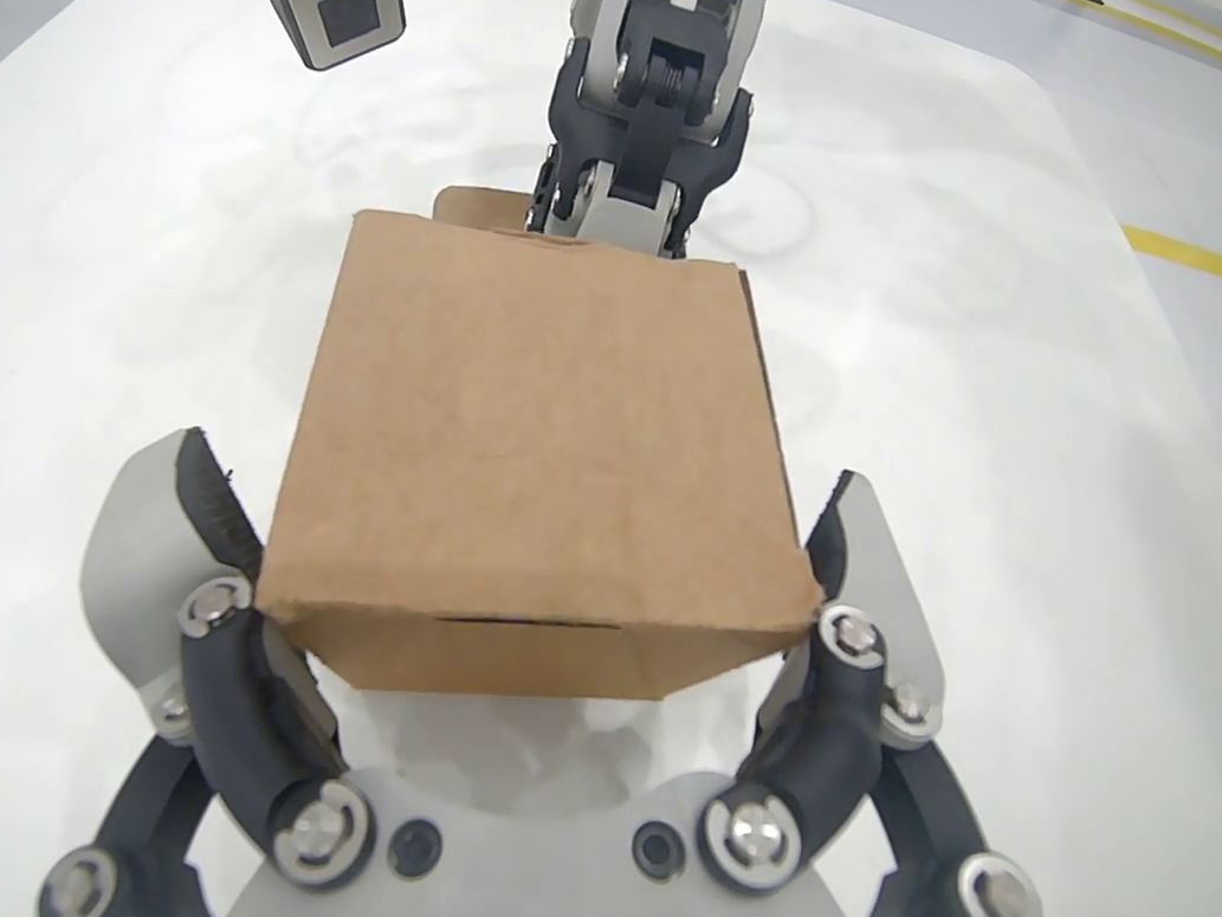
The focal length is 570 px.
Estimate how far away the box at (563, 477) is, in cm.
9.2
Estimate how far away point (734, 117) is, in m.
0.14
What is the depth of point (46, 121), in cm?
22.6
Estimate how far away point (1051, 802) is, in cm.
15.3
